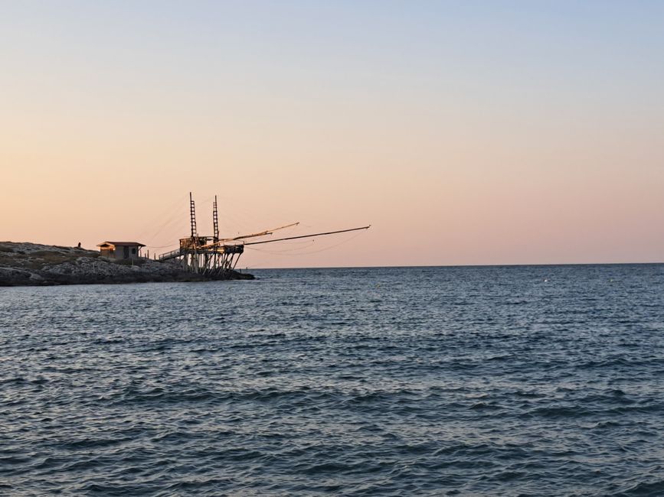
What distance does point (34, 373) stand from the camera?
3225cm

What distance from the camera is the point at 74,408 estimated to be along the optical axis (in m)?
25.0

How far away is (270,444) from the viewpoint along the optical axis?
807 inches

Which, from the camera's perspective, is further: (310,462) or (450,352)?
(450,352)

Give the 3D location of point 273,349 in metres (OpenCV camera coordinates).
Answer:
(-3.53, 6.15, 40.66)

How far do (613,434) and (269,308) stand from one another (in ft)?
182

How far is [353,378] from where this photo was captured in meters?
30.9

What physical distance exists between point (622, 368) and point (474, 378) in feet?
26.5

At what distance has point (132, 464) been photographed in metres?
18.7

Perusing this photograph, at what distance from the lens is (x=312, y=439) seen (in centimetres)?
2103

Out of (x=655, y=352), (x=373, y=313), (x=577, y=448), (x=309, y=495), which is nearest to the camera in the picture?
(x=309, y=495)

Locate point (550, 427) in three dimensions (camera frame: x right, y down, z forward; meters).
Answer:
(7.23, 5.92, 22.22)

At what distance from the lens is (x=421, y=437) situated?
21.0 meters

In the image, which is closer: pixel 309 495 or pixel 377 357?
pixel 309 495

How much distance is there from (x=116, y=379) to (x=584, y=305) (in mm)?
59752

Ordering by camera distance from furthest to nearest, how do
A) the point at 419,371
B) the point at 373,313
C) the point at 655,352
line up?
the point at 373,313
the point at 655,352
the point at 419,371

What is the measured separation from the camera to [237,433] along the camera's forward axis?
21688mm

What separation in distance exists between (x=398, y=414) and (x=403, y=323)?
111 feet

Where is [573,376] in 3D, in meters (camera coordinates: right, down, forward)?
(11.14, 5.92, 30.97)

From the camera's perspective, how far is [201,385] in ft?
95.2

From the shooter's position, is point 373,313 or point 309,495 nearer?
point 309,495

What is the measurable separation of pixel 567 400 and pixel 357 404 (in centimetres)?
818

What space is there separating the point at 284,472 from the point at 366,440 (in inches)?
143
